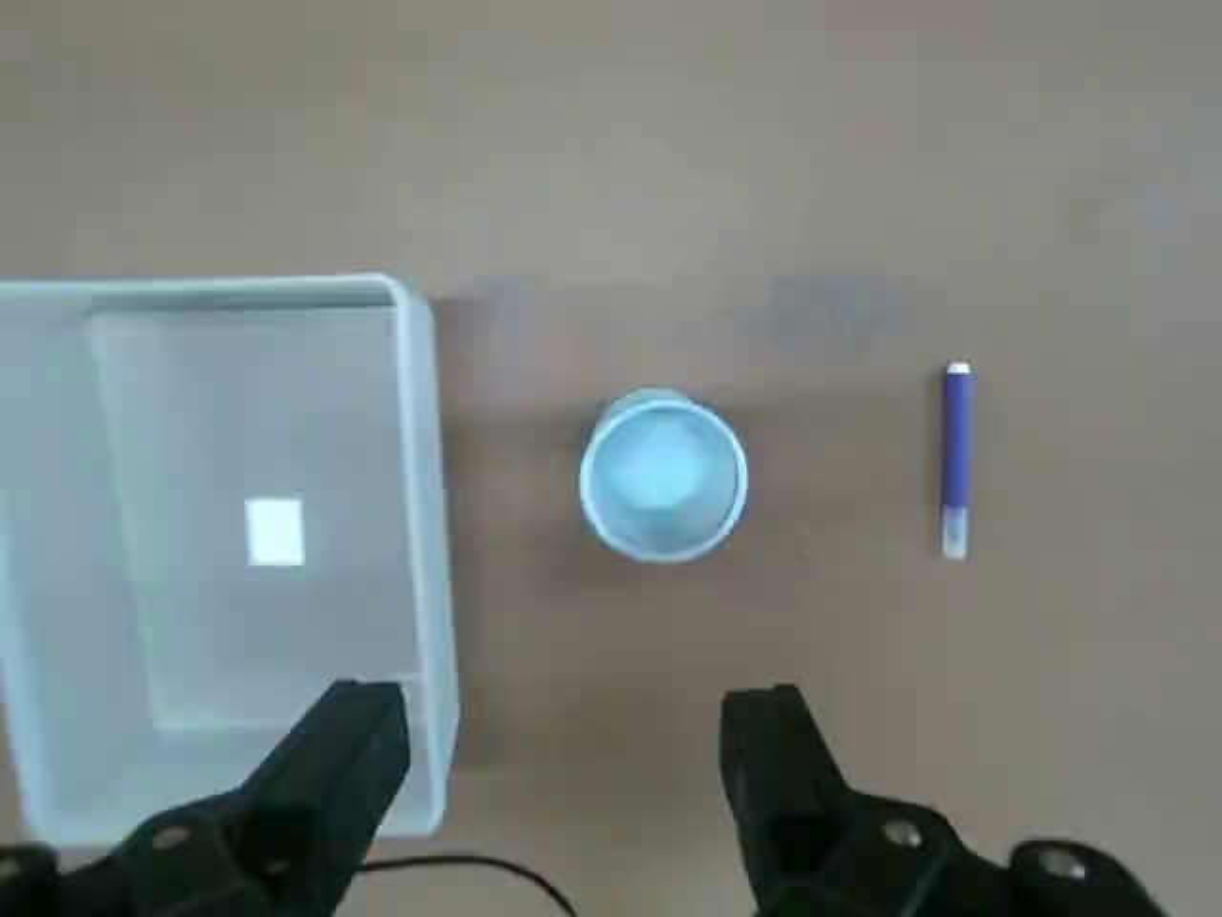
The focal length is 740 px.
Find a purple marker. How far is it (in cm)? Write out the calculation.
Position in the image: (955, 459)
Edges: (954, 558), (958, 362)
Span in pixels = √((958 − 954)² + (558 − 362)²) = 196 px
True span ≈ 13.5 cm
Distance from the camera = focal length × true span ÷ span in pixels = 740 × 13.5 ÷ 196 = 51.0 cm
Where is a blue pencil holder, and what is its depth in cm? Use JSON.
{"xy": [661, 478], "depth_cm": 49.2}
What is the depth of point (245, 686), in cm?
52.1
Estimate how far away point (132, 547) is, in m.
0.499
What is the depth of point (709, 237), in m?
0.468
